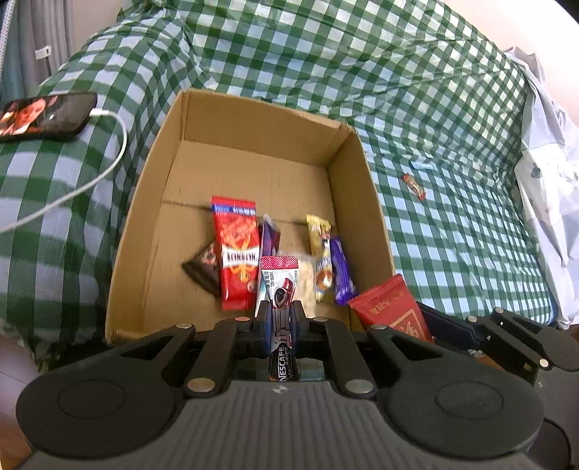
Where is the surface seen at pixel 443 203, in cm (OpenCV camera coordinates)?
(40.9, -9.8, 59.0)

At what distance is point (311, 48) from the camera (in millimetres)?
513

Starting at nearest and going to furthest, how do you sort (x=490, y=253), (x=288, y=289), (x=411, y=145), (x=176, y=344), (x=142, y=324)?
(x=176, y=344)
(x=288, y=289)
(x=142, y=324)
(x=490, y=253)
(x=411, y=145)

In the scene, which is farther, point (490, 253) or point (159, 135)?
point (490, 253)

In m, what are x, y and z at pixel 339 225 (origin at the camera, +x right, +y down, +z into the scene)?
(0.088, -0.025, 0.409)

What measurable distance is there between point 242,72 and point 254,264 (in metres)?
0.497

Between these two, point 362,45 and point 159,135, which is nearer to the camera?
point 159,135

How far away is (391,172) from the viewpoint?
22.53 inches

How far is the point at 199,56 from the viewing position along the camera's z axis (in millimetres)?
496

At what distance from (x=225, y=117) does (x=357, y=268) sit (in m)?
0.293

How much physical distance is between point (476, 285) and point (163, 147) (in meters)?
0.646

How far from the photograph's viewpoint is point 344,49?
20.25 inches

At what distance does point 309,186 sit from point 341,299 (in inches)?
8.10

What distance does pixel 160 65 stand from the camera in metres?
0.371

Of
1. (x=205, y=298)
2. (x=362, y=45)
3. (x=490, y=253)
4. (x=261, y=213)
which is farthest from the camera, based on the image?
(x=490, y=253)

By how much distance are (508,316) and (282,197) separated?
1.120 ft

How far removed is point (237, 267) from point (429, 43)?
2.405 feet

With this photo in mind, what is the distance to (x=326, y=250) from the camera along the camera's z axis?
0.348m

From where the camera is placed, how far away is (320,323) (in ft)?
0.333

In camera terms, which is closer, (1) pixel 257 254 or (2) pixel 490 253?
(1) pixel 257 254

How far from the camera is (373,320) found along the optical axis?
5.77 inches

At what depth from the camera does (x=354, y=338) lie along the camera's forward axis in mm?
91

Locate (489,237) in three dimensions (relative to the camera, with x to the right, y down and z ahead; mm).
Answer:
(592, -13, 601)
